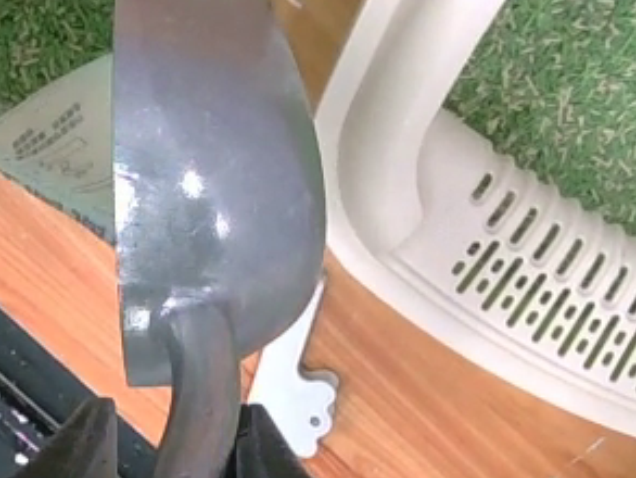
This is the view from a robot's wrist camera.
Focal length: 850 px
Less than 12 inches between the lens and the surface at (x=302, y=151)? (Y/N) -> Y
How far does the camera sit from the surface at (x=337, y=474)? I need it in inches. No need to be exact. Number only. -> 19
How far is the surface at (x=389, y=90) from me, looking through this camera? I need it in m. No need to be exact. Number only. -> 0.32
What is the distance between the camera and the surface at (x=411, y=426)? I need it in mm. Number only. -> 469
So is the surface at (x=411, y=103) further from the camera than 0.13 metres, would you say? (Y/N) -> Y
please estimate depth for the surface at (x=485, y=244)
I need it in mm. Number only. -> 348
